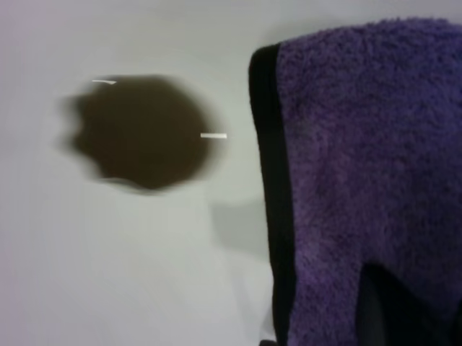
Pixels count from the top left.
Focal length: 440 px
**What does the stain at (141, 133) measure across, in cm?**
6 cm

**Measure the rag at (361, 144) to the stain at (141, 133), straight line. [cm]**
13 cm

